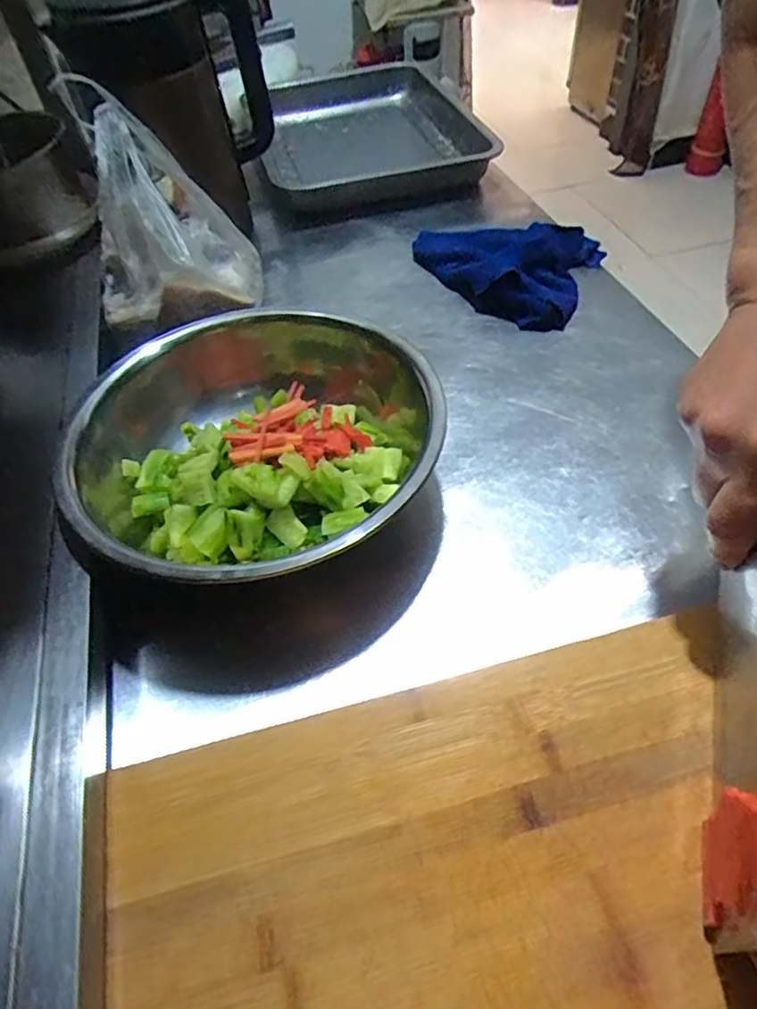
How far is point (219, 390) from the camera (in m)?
0.40
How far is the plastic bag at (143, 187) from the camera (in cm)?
54.0
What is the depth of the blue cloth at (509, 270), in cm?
62.7
